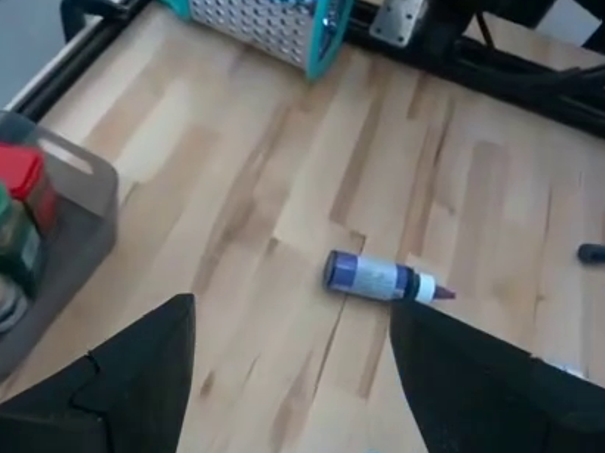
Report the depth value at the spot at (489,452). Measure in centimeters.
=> 7.4
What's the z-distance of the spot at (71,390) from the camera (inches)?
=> 2.4
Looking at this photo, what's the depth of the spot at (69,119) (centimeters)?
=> 48.5
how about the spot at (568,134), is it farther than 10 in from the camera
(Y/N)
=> Y
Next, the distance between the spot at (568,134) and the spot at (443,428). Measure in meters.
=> 0.648
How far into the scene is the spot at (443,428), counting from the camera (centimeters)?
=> 8.6
